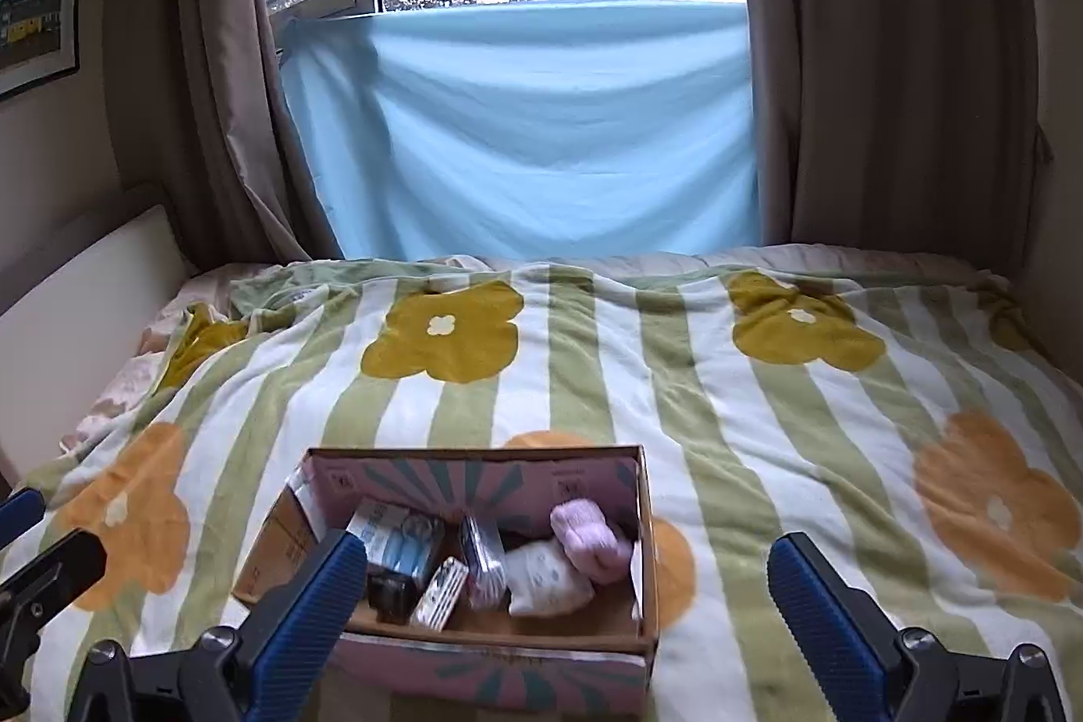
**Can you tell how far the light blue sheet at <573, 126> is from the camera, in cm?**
93.7 centimetres

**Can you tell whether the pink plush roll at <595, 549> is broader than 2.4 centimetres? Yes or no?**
yes

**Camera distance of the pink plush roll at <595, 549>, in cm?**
34.6 centimetres

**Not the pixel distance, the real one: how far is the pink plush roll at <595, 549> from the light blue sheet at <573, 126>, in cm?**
93.0 centimetres

